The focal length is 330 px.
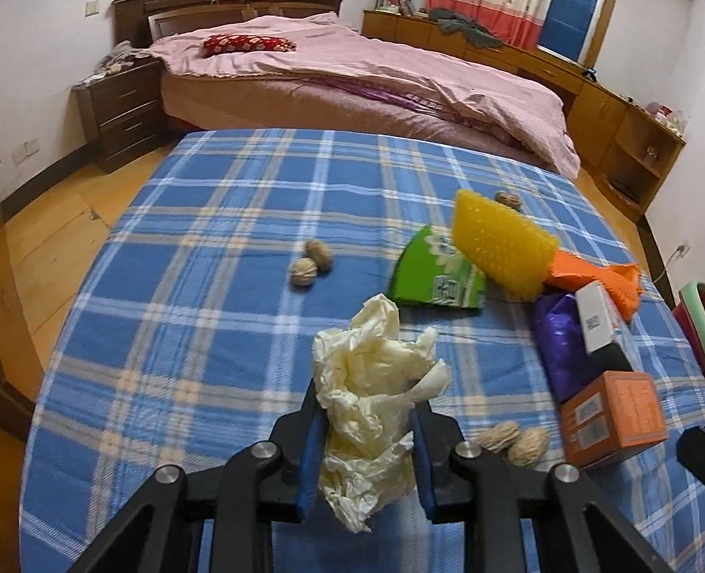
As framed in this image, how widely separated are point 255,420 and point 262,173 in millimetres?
232

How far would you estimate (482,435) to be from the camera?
13.9 cm

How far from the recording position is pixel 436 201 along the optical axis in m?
0.293

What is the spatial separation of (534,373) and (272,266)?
0.182 meters

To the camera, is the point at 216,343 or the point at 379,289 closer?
the point at 216,343

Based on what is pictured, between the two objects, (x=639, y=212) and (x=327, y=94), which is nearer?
(x=327, y=94)

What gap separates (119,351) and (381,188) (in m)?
0.250

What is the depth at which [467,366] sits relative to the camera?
0.176m

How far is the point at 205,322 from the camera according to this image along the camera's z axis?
17.7 centimetres

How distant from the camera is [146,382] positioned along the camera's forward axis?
146mm

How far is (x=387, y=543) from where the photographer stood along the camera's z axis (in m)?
0.108

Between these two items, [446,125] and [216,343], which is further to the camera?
[446,125]

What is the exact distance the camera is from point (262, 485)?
0.064 metres

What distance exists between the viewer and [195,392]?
14.8cm

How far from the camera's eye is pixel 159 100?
4.236ft

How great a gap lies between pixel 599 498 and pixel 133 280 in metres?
0.256

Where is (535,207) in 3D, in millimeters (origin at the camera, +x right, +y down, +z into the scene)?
(206, -93, 324)

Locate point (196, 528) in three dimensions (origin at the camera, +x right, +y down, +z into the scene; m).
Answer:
(-0.039, 0.057, 0.056)

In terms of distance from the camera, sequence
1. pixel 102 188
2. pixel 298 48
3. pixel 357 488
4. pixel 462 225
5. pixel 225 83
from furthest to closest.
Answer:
1. pixel 298 48
2. pixel 102 188
3. pixel 225 83
4. pixel 462 225
5. pixel 357 488

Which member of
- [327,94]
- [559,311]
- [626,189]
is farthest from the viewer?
[626,189]

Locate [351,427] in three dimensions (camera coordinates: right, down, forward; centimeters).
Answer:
(-0.1, 4.2, 9.1)

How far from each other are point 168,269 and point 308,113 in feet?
3.117

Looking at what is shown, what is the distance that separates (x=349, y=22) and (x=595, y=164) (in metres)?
2.690
